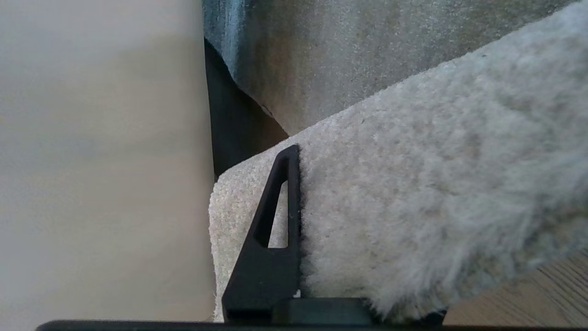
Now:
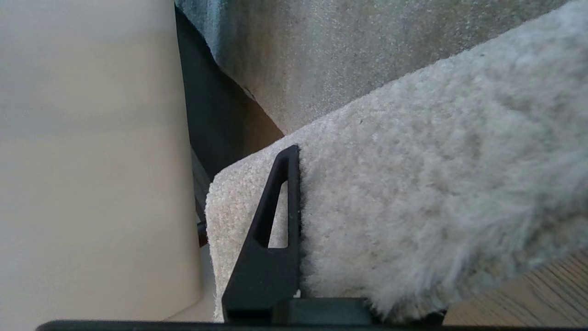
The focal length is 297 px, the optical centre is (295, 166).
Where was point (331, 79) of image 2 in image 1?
[351, 101]
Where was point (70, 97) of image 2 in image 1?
[108, 127]
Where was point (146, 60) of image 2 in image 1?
[177, 89]
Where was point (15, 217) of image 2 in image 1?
[54, 238]
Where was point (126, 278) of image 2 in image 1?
[149, 292]
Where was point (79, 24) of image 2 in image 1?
[119, 61]
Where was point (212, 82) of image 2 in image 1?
[229, 98]
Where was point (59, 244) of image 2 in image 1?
[91, 263]
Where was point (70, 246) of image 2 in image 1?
[100, 264]
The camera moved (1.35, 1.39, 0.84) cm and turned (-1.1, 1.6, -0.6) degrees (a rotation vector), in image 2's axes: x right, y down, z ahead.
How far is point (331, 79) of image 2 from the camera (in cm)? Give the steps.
Same point in image 1: (351, 101)
Lens distortion: small
Corrected for the turn = (351, 101) rotated by (1.1, -1.6, 0.6) degrees = (343, 96)
Disparity in y = 96 - 79 = 17 px
Pixels from centre = 96 - 166 = -70 px
Depth = (focal length * move down - pixels from centre * move ahead) / disparity = (297 * 1.39 - (-70) * 0.84) / 17 = (412.83 - (-58.8)) / 17 = 471.63 / 17 = 27.7 cm
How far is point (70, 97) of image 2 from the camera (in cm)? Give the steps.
Same point in image 1: (108, 127)
Lens distortion: small
Corrected for the turn = (108, 127) rotated by (1.1, -1.6, 0.6) degrees = (96, 118)
Disparity in x = 96 - 70 = 26 px
Pixels from centre = 96 - 295 = -199 px
Depth = (focal length * move right - pixels from centre * move ahead) / disparity = (297 * 1.35 - (-199) * 0.84) / 26 = (400.95 - (-167.16)) / 26 = 568.11 / 26 = 21.9 cm
